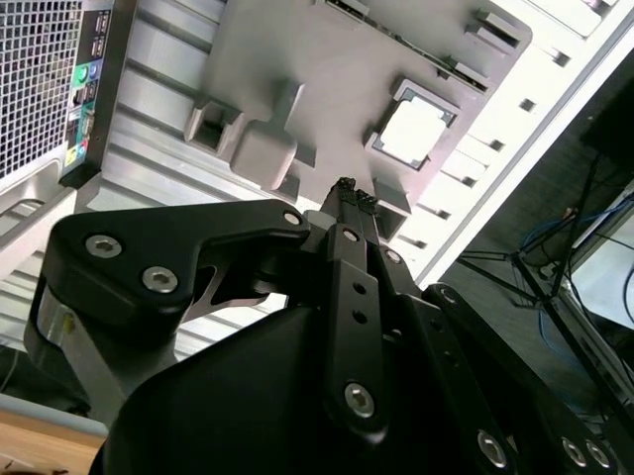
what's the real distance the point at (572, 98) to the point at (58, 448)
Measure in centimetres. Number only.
106.3
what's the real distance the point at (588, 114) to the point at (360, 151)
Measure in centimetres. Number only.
112.9
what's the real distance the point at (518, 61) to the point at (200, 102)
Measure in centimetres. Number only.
26.1
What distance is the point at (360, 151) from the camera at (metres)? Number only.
0.348
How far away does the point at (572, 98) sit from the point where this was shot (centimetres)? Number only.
32.4
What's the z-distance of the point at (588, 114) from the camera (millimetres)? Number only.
1135
